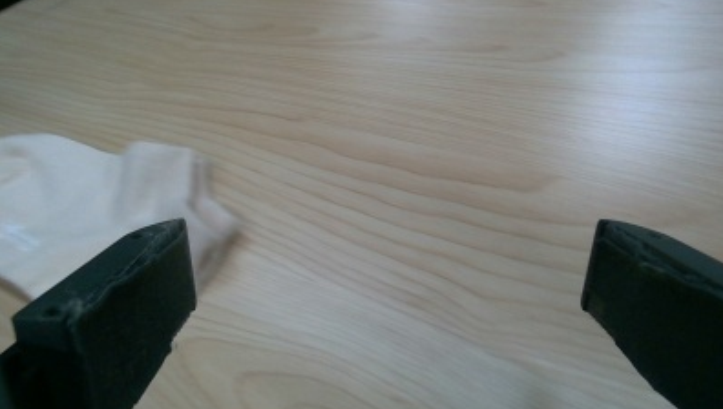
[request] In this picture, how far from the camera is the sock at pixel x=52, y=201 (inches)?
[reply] ~8.5 in
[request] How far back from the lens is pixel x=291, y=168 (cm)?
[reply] ~20.1 cm
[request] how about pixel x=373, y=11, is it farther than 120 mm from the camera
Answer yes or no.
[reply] Yes
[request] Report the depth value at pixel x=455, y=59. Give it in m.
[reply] ~0.240 m
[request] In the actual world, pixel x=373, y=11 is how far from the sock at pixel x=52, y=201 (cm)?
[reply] ~24.3 cm
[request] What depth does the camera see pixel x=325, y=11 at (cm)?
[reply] ~31.0 cm
